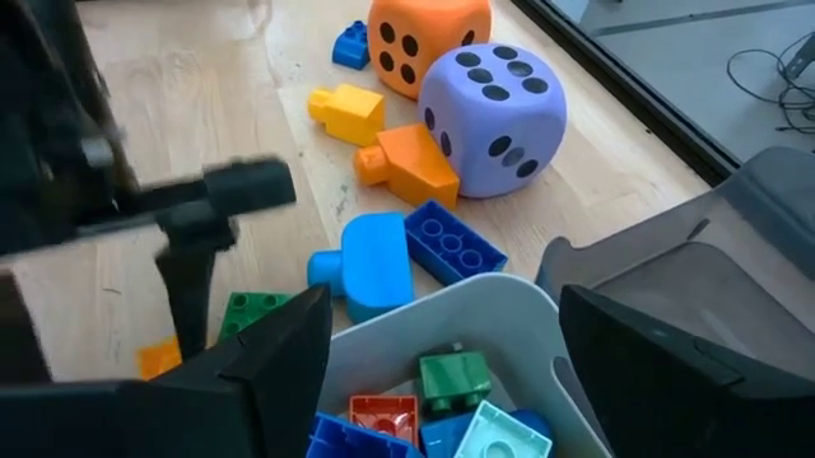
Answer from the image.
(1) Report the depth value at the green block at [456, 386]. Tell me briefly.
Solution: Roughly 18.9 cm from the viewpoint.
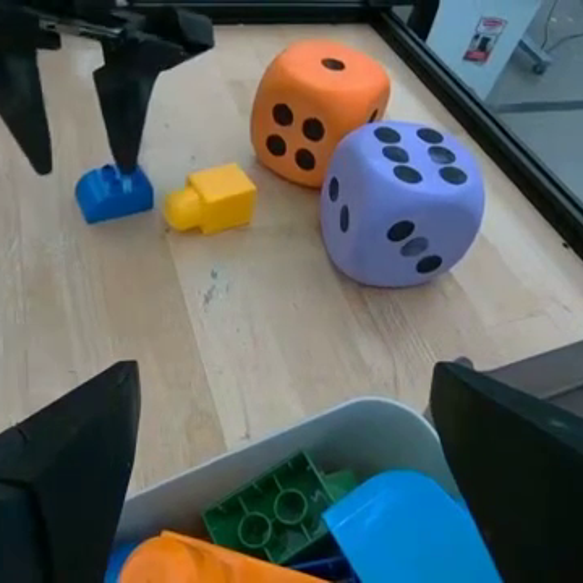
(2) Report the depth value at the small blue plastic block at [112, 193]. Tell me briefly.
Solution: Roughly 33.8 cm from the viewpoint.
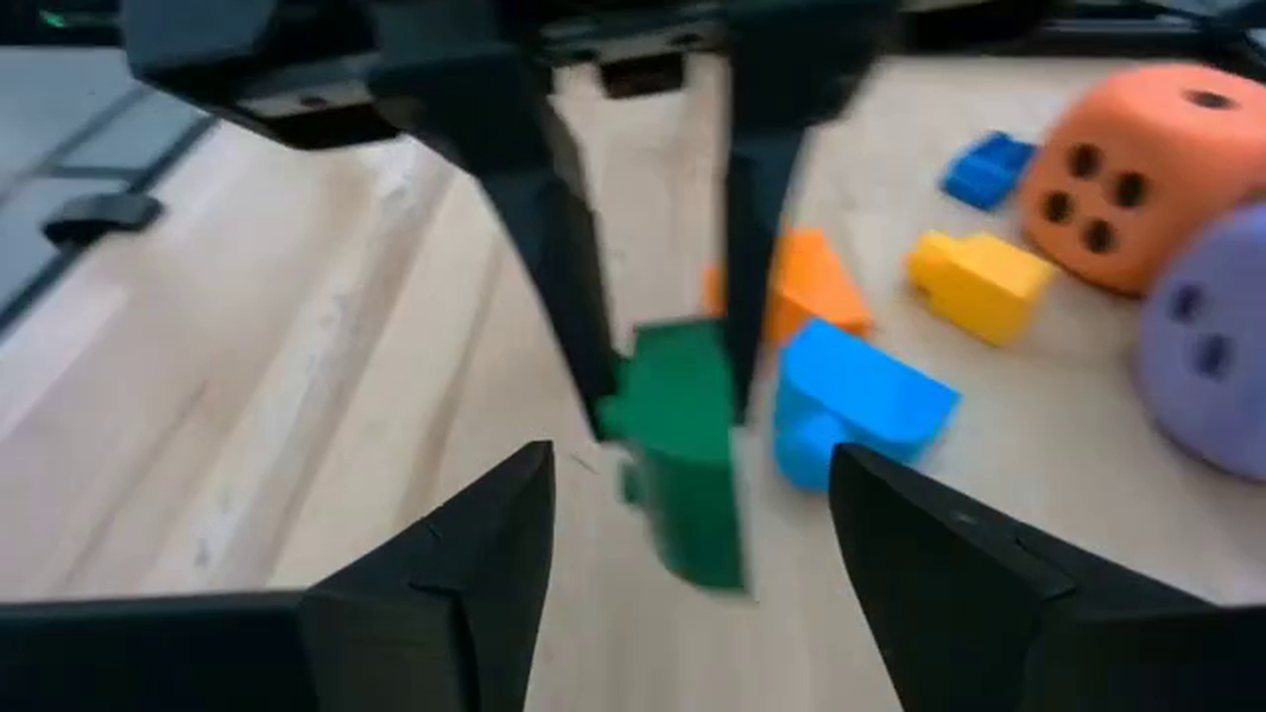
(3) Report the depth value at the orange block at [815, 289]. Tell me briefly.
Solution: Roughly 27.3 cm from the viewpoint.
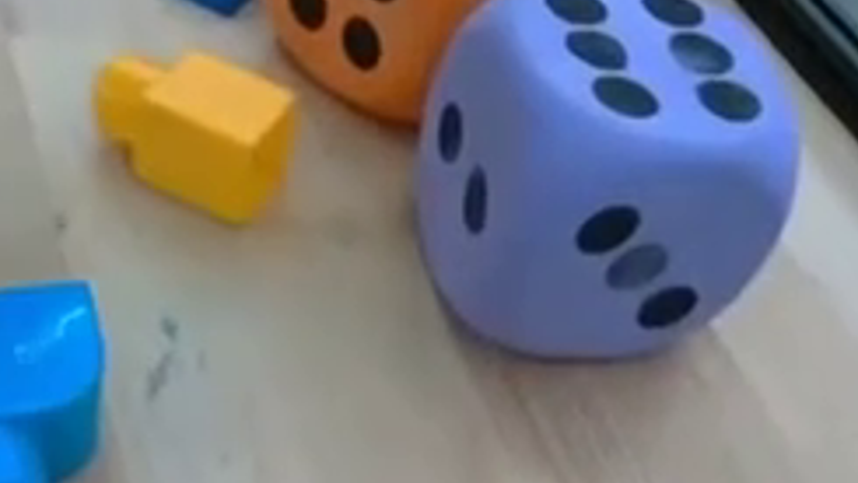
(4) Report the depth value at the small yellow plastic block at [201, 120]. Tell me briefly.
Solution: Roughly 31.7 cm from the viewpoint.
